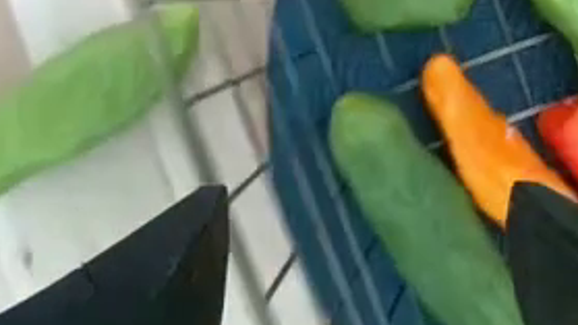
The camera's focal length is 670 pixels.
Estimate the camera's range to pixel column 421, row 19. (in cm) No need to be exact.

24 cm

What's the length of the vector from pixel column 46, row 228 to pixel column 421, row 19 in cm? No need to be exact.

20 cm

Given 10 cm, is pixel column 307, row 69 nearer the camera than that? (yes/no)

No

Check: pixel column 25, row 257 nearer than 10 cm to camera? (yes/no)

No

